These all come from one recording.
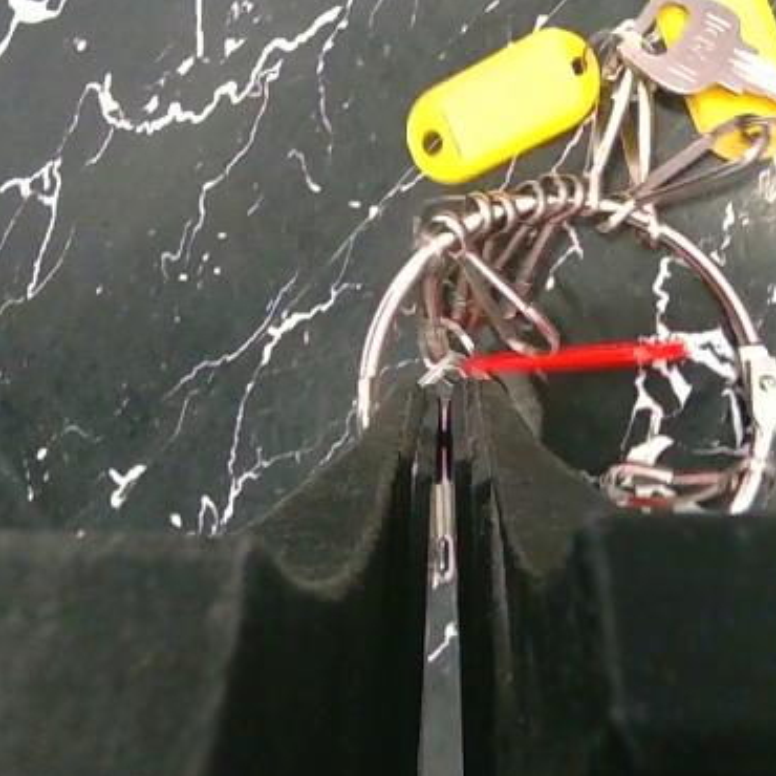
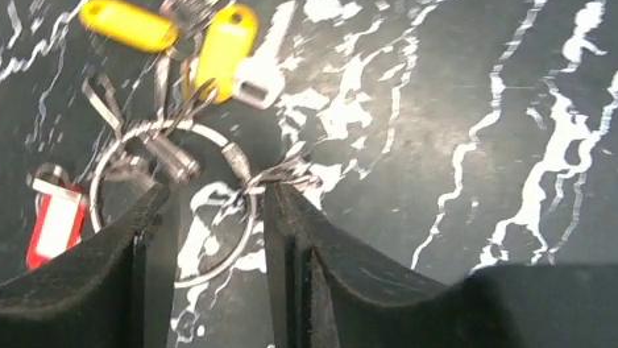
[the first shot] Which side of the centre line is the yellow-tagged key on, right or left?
right
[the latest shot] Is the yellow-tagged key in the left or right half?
left
